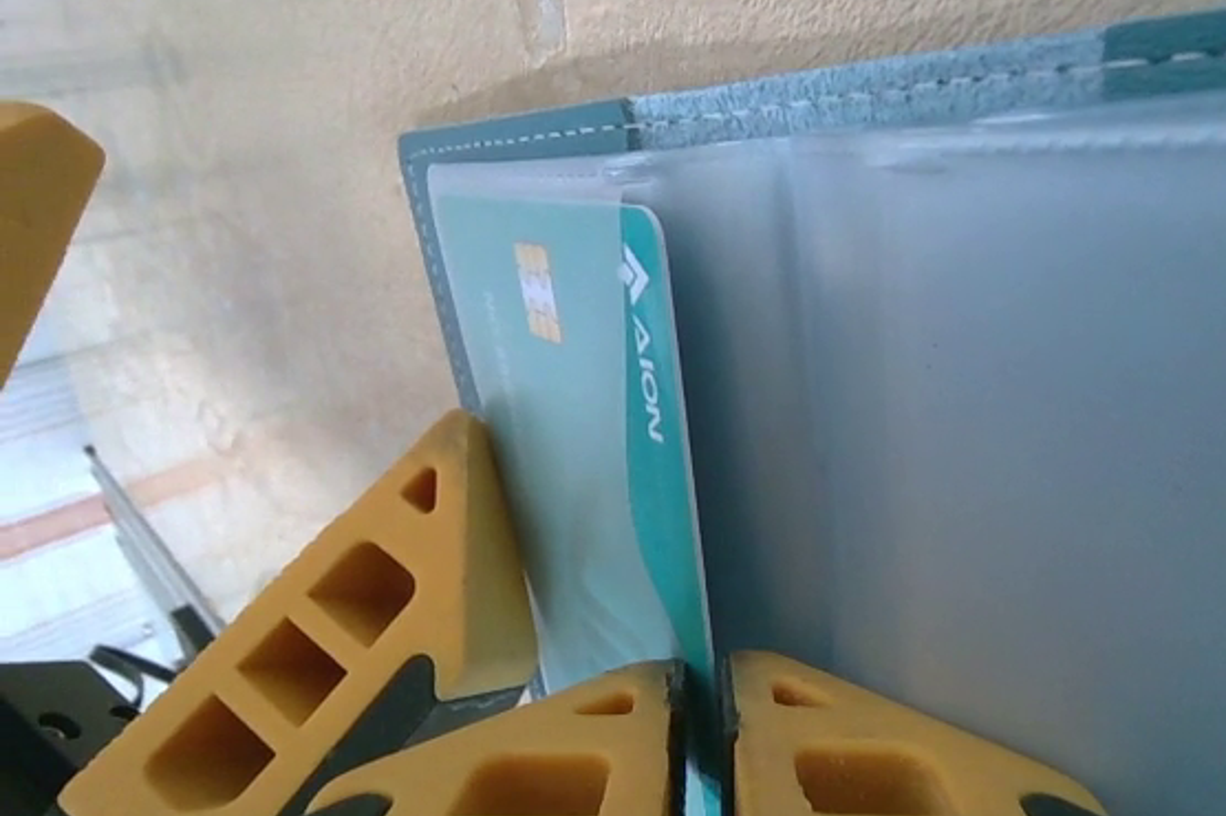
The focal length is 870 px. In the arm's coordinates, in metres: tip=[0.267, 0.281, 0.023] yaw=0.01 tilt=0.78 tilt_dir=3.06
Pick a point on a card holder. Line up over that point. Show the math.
Card holder: at (927, 78)
Spot straight below the gripper: (706, 693)
Error right in the picture: about 0.015 m
Error up in the picture: about 0.063 m
Picture right, in the arm's axes = (cos(yaw), sin(yaw)) = (cos(0.01), sin(0.01)) = (1.000, 0.010)
Picture up, in the arm's axes = (-sin(yaw), cos(yaw)) = (-0.010, 1.000)
Move = error right * picture right + error up * picture up = 0.015 * (1.000, 0.010) + 0.063 * (-0.010, 1.000) = (0.014, 0.063) m
Goal = tip + move = (0.267, 0.281) + (0.014, 0.063) = (0.281, 0.344) m
Distance to move = sqrt(0.014^2 + 0.063^2) = 0.065 m
Lined up to begin with (within 0.02 m)? 0.065 >= 0.02, so no
